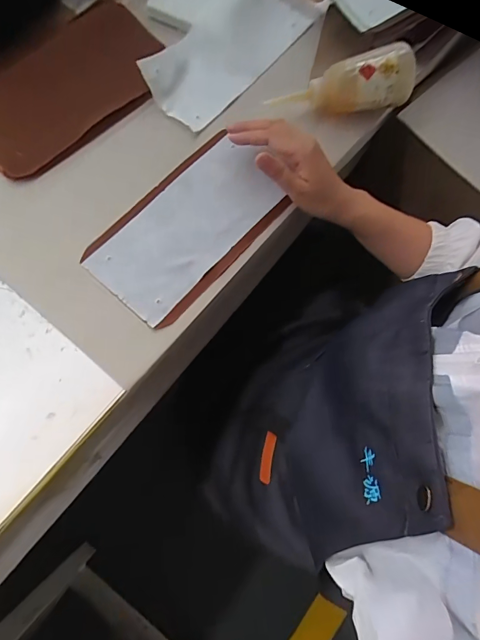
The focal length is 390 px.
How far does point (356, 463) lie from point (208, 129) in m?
0.416

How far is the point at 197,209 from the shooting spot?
1.502ft

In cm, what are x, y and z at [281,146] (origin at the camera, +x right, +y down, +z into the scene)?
(4.4, -18.6, 41.7)

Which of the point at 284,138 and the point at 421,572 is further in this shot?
the point at 284,138

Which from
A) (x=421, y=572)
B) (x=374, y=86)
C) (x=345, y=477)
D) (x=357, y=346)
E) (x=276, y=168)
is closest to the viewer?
(x=421, y=572)

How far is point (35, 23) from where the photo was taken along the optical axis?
0.597 m

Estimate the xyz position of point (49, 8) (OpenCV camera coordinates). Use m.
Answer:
(-0.268, -0.438, 0.549)

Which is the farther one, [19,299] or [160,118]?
[160,118]

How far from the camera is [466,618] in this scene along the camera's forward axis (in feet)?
0.624

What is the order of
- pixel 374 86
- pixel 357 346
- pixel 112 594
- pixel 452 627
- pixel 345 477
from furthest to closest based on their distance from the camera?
1. pixel 112 594
2. pixel 374 86
3. pixel 357 346
4. pixel 345 477
5. pixel 452 627

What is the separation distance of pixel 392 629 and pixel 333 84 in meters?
0.532

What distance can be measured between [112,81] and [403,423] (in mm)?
481

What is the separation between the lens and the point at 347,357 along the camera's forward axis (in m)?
0.363

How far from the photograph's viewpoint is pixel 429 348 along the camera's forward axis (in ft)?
0.900

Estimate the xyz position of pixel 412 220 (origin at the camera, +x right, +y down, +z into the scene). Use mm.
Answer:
(211, -122, 476)

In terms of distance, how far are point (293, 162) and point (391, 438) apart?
0.295m

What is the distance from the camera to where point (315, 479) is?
1.161 feet

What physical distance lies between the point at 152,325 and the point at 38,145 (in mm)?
443

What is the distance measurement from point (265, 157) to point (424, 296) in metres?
0.208

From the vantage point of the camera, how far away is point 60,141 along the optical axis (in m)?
0.622

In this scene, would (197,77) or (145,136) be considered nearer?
(145,136)

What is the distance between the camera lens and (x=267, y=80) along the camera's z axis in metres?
0.547

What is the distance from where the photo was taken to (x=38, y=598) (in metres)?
0.772
